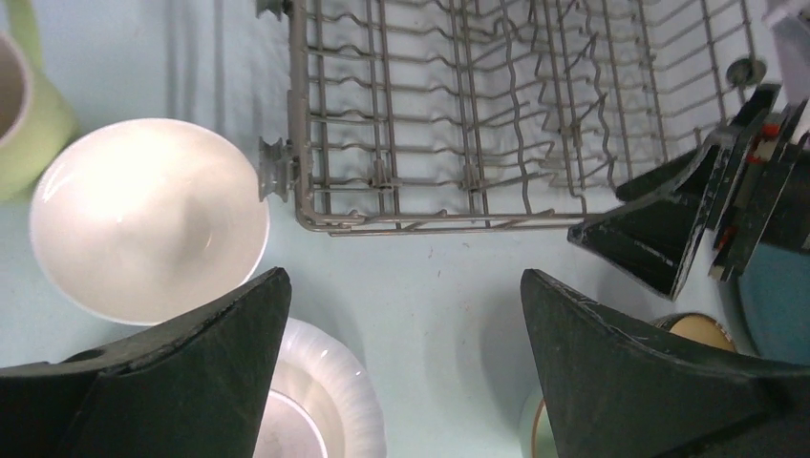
**Question:** Operator check: the yellow-green mug located at (x=37, y=118) left or right of TCP?
(a) right
(b) left
**Answer:** (b) left

**Question:** How much approach distance remains between the fingertips and the dish rack located at (x=481, y=109)?
(a) 12.8 centimetres
(b) 26.0 centimetres
(c) 52.7 centimetres
**Answer:** (b) 26.0 centimetres

**Question:** By how much should the gripper move forward to bring its tips level with the white bowl located at (x=150, y=217)?
(a) 22.3 centimetres
(b) 15.2 centimetres
(c) 10.4 centimetres
**Answer:** (c) 10.4 centimetres

**Question:** Tell me whether the dish rack located at (x=481, y=109) sits left of the fingers.
(a) No
(b) Yes
**Answer:** (a) No

**Question:** Does reaching the white bowl located at (x=150, y=217) mean moving the hand left or right?
(a) left
(b) right
**Answer:** (a) left

